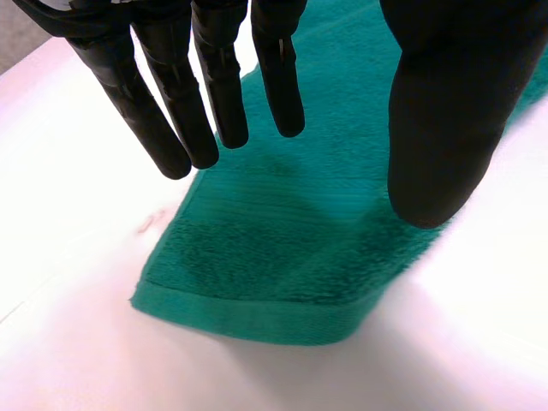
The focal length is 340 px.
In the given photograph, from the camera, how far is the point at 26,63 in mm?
565
